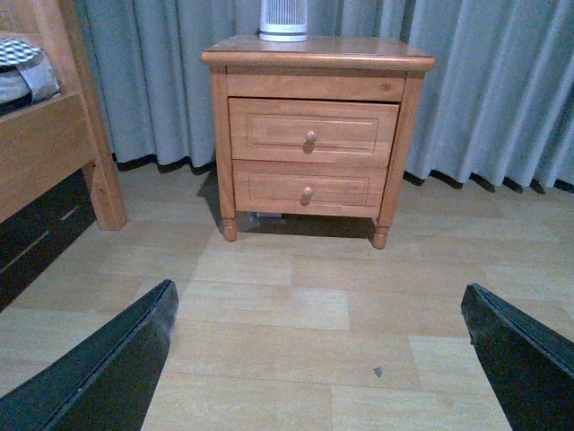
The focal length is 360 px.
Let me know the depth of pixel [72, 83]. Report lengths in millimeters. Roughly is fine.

781 millimetres

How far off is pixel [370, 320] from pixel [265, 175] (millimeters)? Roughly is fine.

409 millimetres

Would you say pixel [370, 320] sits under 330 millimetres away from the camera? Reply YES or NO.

NO

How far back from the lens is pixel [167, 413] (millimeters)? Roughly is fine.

578 millimetres

